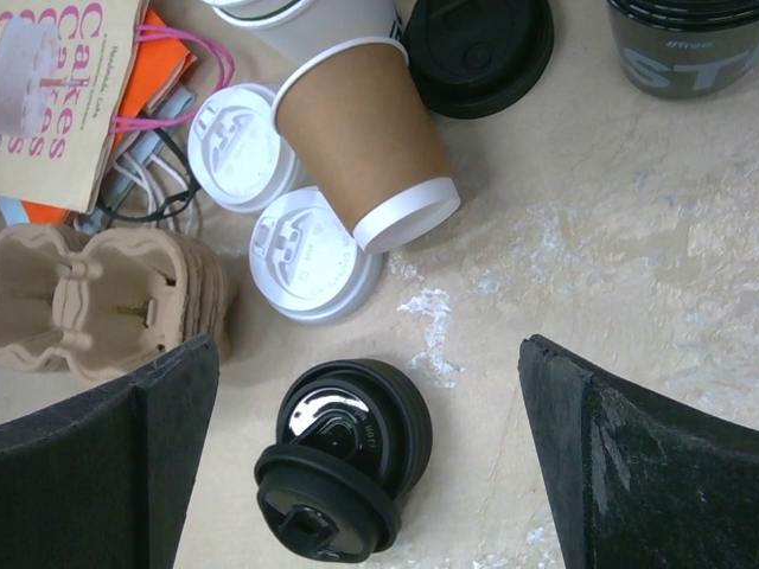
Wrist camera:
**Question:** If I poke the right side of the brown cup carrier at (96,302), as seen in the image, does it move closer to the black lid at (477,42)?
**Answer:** No.

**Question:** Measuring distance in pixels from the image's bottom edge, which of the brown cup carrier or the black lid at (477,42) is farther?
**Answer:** The black lid.

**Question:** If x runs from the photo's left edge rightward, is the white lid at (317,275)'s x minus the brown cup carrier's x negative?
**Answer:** No.

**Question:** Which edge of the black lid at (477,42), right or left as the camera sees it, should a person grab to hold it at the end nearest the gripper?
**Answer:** Left.

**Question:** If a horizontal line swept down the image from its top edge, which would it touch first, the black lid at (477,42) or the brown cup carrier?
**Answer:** The black lid.

